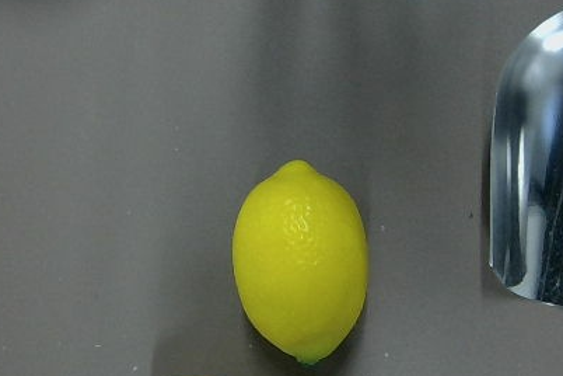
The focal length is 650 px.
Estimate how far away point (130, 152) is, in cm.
36.9
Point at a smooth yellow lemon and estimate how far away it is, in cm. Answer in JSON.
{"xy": [297, 244], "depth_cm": 28.4}
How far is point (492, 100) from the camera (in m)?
0.344
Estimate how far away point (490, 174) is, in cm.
32.5
